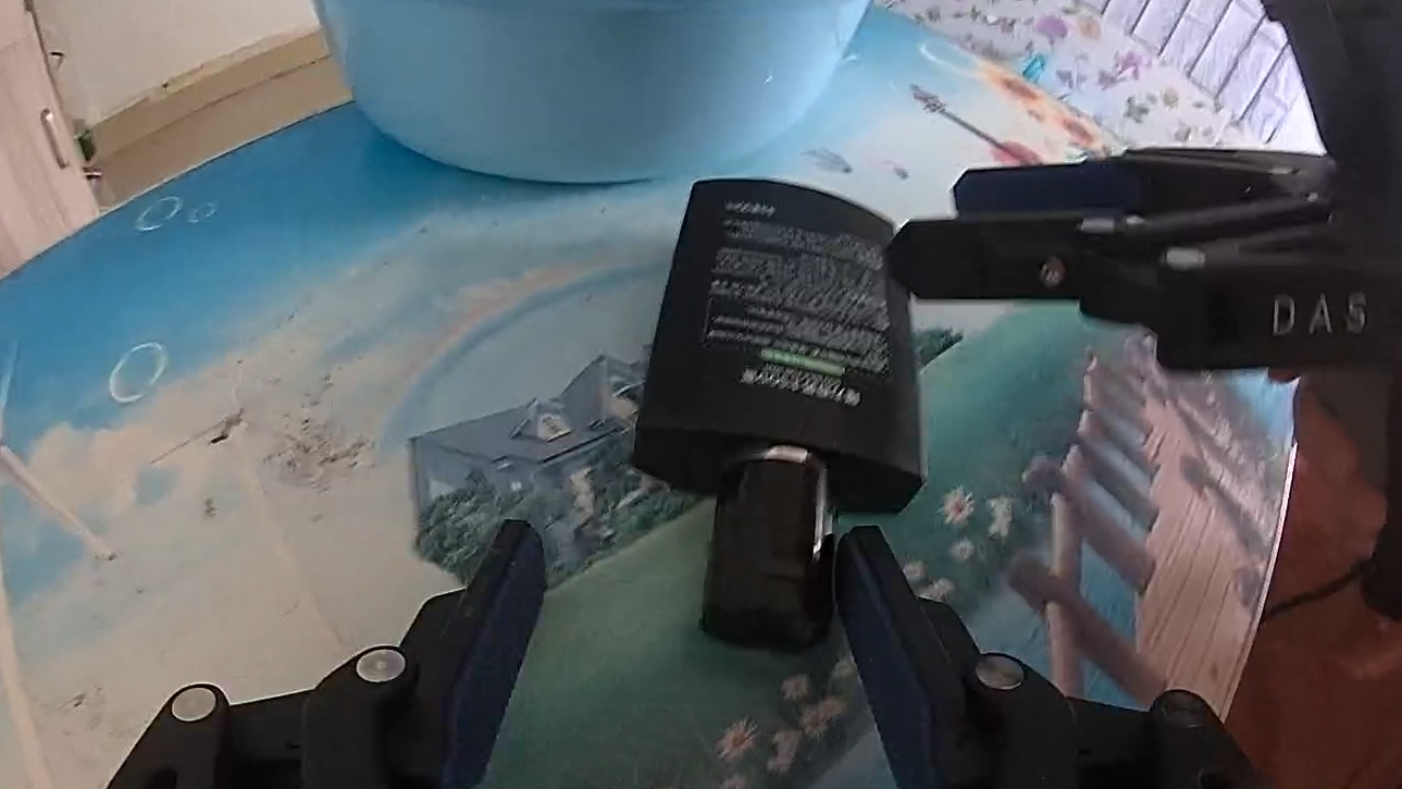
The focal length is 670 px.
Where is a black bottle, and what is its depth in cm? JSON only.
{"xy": [782, 374], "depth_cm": 13.1}
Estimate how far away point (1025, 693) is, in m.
0.066
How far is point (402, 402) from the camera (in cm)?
14.5
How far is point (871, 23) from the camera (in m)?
0.365
